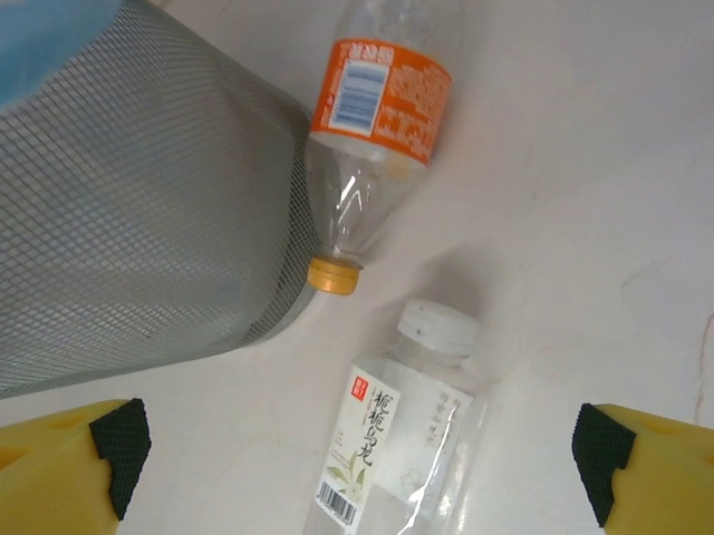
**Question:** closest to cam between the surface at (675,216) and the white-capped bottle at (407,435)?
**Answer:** the surface at (675,216)

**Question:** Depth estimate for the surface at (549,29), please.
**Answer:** 23.4 centimetres

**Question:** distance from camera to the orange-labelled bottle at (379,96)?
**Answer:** 21.6 centimetres

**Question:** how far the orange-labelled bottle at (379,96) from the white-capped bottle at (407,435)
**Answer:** 19.3 centimetres

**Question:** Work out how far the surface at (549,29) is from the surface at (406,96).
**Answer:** 9.2 centimetres

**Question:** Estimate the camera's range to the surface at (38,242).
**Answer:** 14.9 centimetres

